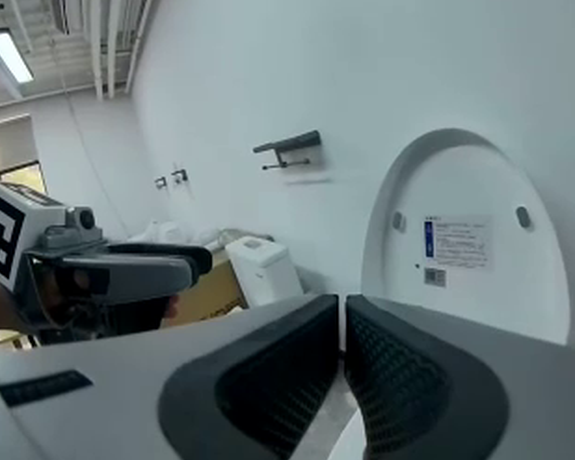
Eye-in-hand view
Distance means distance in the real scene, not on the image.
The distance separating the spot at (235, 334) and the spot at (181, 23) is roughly 2.04 m.
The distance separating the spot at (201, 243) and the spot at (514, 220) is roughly 1.46 m.
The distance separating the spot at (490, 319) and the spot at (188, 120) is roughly 2.00 m.
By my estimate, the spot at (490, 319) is 0.50 m from the camera.
